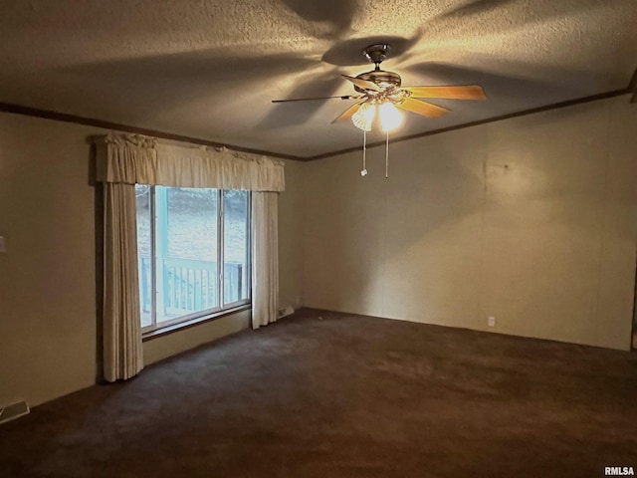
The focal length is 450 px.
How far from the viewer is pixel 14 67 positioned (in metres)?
2.50

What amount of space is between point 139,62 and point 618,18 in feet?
9.26

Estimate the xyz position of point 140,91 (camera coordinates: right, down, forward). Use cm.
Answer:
(-123, -103, 313)

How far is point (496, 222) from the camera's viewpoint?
209 inches

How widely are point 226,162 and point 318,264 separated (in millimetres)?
2261

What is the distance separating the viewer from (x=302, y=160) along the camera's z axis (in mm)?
6449

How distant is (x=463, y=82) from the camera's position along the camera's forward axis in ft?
12.0

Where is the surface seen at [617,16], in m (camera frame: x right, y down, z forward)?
(1.75, -1.30, 2.64)

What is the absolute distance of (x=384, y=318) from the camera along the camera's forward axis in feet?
19.7

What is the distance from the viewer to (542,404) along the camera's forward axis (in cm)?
345

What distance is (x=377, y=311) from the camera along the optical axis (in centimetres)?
611

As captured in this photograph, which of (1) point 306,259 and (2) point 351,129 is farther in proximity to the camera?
(1) point 306,259

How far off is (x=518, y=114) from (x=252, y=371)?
3960 millimetres

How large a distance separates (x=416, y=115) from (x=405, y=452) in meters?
3.28

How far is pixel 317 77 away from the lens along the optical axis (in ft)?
10.8

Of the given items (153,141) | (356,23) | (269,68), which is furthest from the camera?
(153,141)

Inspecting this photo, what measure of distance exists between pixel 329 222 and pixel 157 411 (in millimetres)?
3700

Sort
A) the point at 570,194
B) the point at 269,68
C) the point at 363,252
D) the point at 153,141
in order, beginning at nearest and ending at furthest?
the point at 269,68 < the point at 153,141 < the point at 570,194 < the point at 363,252

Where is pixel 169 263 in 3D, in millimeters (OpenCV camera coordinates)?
(-1687, 277, 5121)

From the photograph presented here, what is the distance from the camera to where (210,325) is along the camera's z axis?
4992mm

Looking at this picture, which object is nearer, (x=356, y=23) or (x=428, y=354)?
(x=356, y=23)

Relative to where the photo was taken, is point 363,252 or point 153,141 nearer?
point 153,141

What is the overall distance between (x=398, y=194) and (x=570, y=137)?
2.02 metres
